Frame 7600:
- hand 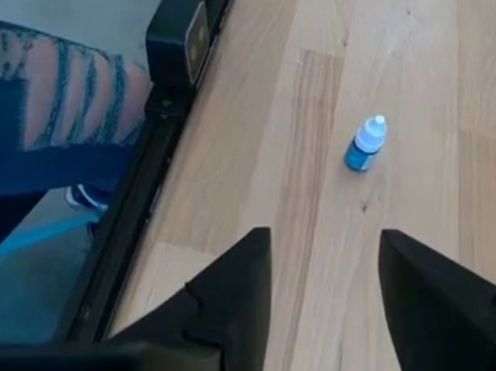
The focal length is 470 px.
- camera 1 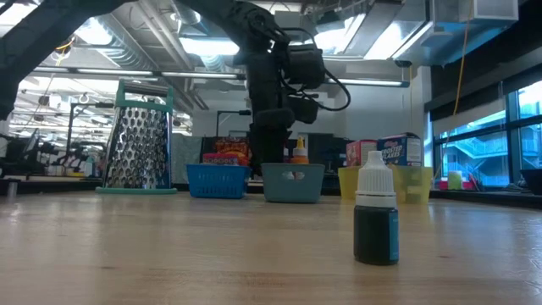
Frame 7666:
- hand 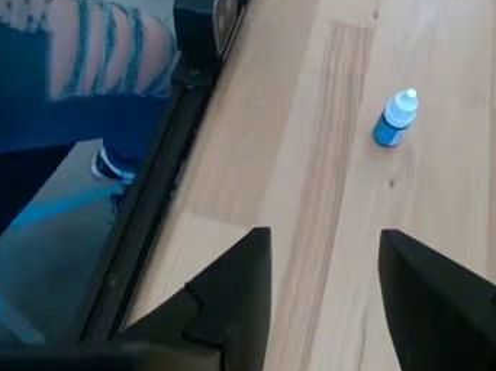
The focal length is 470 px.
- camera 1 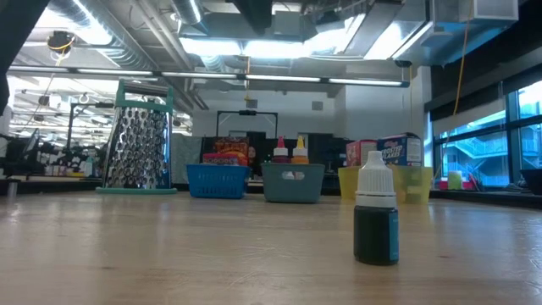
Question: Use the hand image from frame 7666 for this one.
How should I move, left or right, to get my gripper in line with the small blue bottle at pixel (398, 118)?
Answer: Right.

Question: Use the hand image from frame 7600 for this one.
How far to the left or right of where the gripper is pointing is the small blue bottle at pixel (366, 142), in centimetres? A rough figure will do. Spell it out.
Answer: Right four centimetres.

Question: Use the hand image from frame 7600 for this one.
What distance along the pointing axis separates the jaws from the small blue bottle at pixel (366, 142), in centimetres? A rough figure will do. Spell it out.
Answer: Nineteen centimetres.

